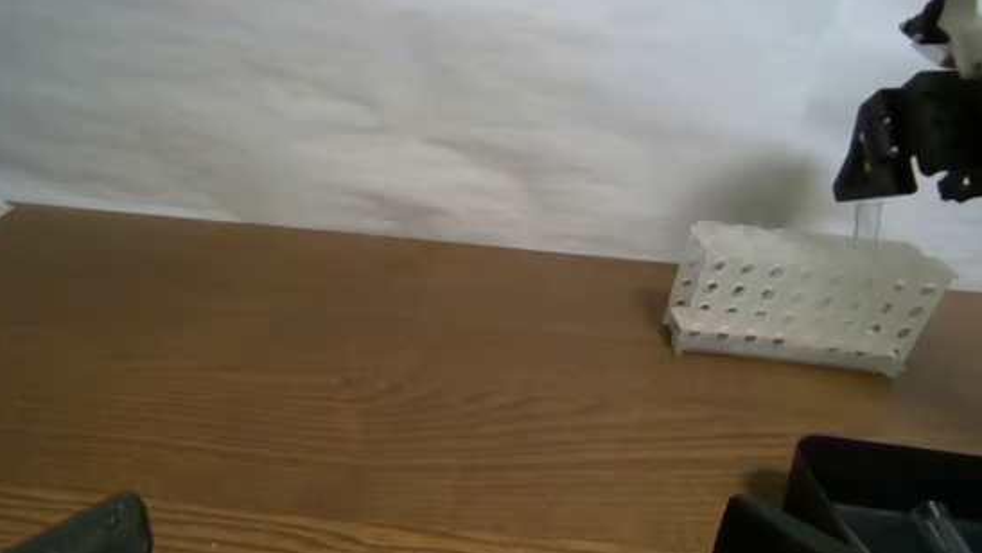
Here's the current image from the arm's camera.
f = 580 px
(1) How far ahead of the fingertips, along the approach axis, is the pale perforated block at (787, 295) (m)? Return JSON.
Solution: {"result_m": 0.349}
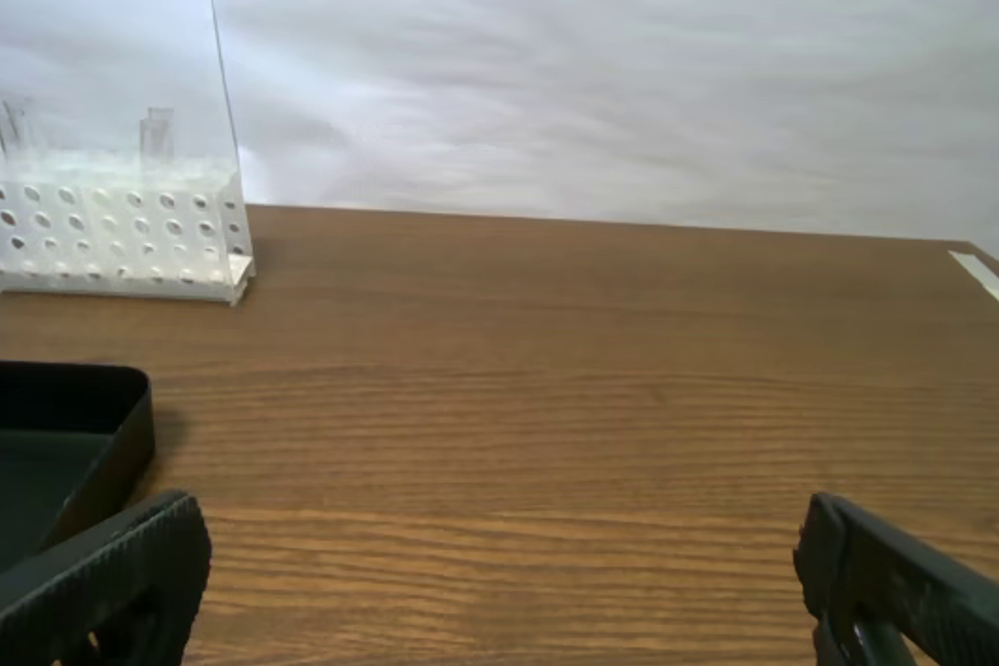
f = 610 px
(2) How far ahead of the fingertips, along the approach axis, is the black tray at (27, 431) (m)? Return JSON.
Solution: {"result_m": 0.194}
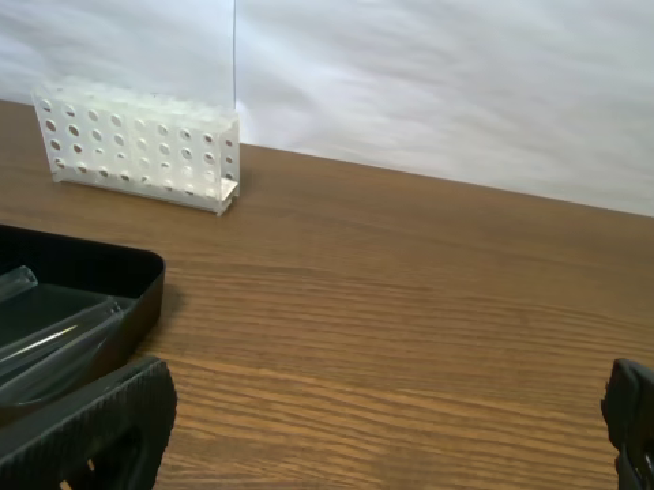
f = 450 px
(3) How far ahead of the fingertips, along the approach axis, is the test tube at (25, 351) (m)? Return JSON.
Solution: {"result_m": 0.141}
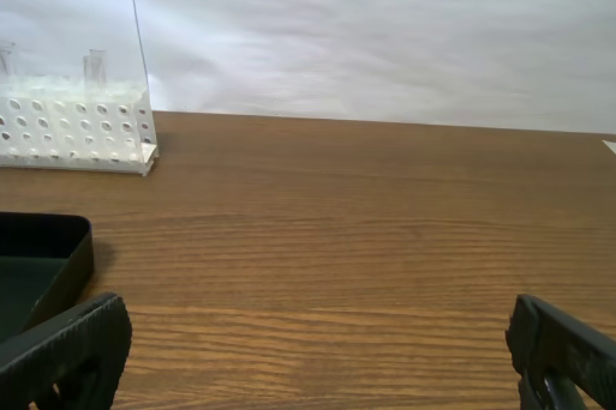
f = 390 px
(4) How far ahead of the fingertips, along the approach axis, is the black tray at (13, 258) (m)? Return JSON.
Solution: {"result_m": 0.191}
